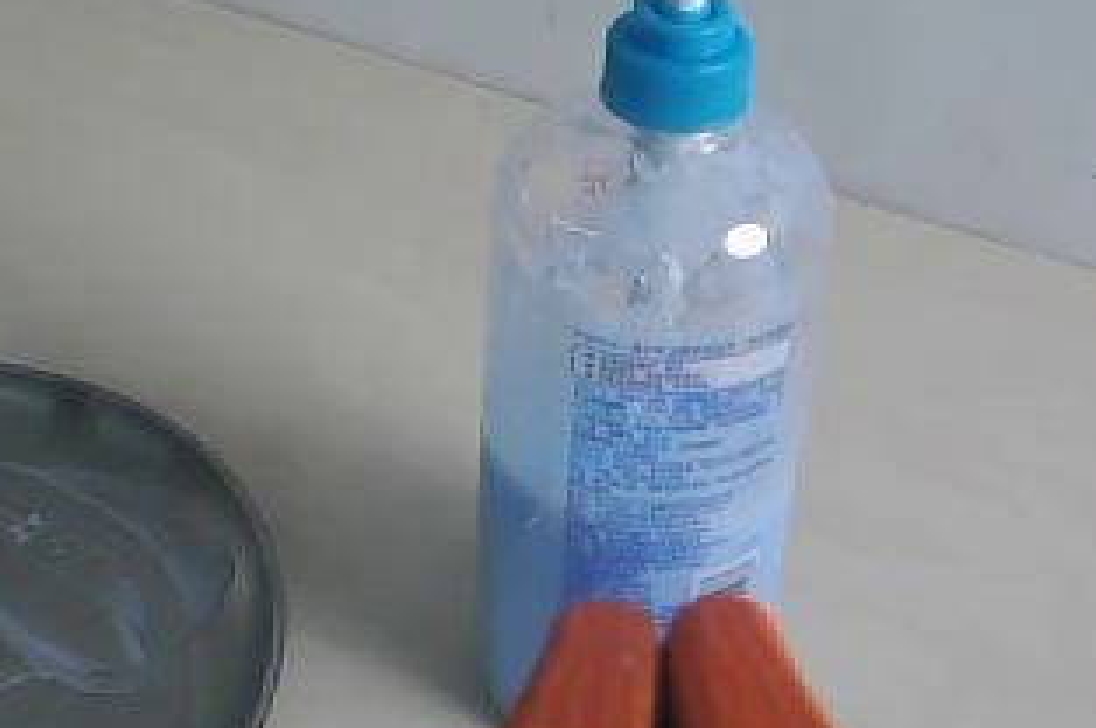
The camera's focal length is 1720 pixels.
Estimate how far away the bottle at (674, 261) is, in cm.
41.8
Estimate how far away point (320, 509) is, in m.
0.566
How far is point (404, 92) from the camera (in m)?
0.792
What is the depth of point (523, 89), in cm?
79.7
